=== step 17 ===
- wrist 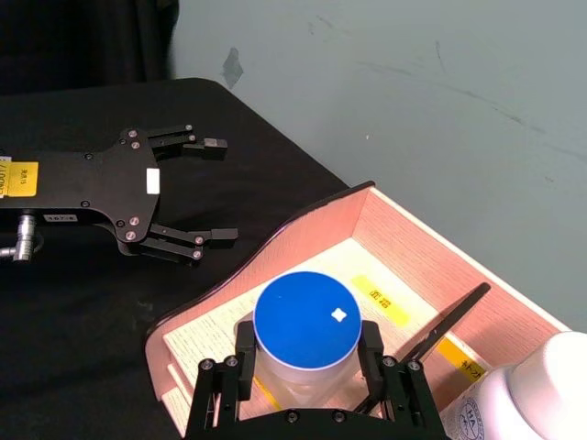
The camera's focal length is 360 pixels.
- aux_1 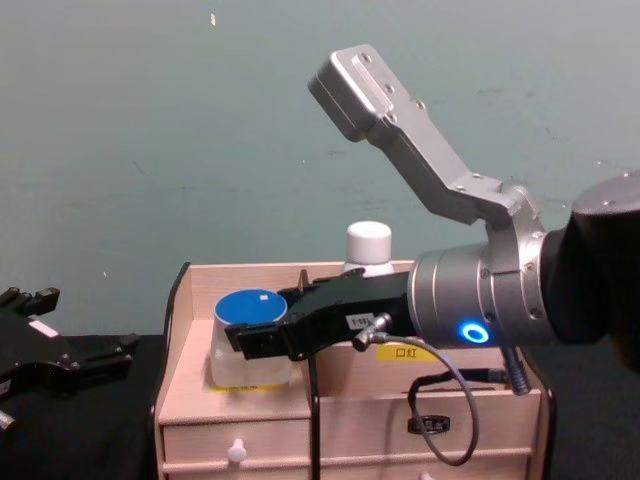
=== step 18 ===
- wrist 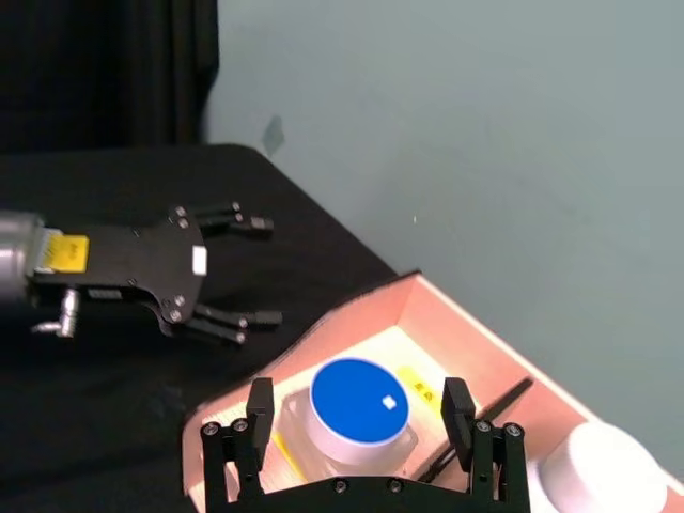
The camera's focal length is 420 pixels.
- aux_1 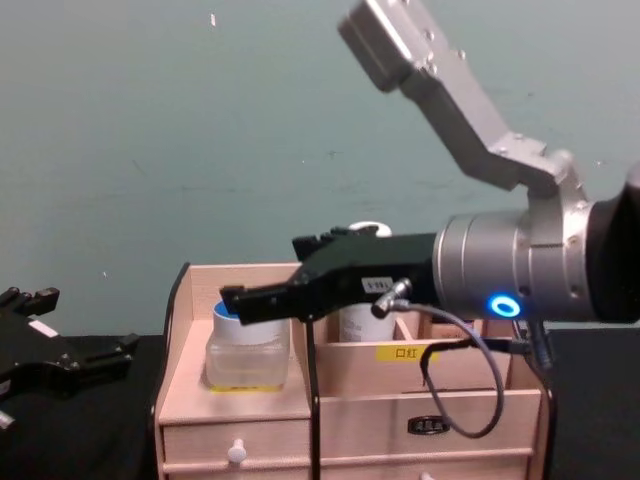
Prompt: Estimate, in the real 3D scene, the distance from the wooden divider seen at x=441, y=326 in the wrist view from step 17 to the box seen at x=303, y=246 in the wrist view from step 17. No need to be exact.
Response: 11 cm.

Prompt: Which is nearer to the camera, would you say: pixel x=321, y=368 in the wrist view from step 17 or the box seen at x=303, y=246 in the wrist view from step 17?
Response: Pixel x=321, y=368 in the wrist view from step 17.

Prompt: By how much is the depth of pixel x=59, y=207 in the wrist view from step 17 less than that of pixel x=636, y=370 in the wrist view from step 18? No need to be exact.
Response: 15 cm.

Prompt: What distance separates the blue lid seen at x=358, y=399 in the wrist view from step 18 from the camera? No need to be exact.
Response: 22 cm.

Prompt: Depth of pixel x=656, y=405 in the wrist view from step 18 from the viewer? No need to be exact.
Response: 36 cm.

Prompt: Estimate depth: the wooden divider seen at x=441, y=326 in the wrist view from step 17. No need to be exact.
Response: 20 cm.

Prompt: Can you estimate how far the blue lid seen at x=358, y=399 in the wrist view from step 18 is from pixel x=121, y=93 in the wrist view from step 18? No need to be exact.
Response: 88 cm.

